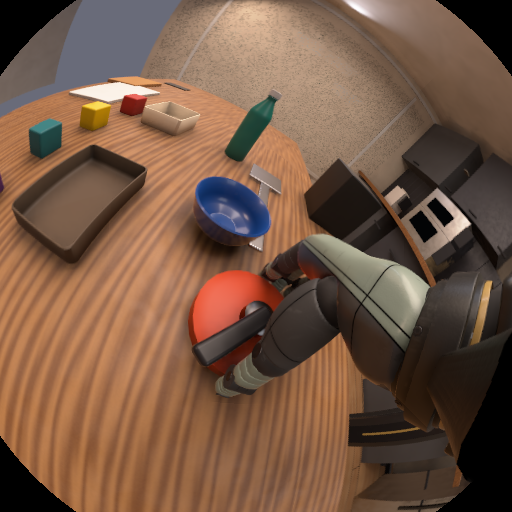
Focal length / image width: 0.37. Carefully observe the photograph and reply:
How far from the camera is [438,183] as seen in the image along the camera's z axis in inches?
54.67

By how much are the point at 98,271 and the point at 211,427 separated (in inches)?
7.19

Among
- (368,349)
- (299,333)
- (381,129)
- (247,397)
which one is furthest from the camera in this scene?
(381,129)

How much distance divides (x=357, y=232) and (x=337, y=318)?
2505 millimetres

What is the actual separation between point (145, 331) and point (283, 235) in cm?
27.8

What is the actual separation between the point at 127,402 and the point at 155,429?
1.28 inches

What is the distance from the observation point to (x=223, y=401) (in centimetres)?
14.0

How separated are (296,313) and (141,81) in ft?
3.415

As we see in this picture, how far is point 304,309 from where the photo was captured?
3.45 inches

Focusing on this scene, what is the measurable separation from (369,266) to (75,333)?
21.6 centimetres

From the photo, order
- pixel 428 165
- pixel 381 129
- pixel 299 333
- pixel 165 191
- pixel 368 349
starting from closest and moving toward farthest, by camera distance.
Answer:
1. pixel 368 349
2. pixel 299 333
3. pixel 165 191
4. pixel 428 165
5. pixel 381 129

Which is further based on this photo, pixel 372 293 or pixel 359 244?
pixel 359 244

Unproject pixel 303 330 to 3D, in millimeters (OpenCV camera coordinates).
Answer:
(23, 37, 86)

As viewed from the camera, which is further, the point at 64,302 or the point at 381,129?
the point at 381,129

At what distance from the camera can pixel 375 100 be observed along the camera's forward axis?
1.569m

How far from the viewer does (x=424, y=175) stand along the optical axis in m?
1.666

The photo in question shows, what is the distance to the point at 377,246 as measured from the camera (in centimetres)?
182.5

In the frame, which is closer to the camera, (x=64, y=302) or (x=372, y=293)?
(x=372, y=293)

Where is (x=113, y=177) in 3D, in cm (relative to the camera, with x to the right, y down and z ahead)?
(-20.3, -11.2, 19.9)

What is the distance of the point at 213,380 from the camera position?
0.488ft

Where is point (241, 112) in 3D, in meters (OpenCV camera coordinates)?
(-0.087, -0.859, 0.899)

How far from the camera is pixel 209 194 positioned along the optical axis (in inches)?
10.09

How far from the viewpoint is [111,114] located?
272 millimetres
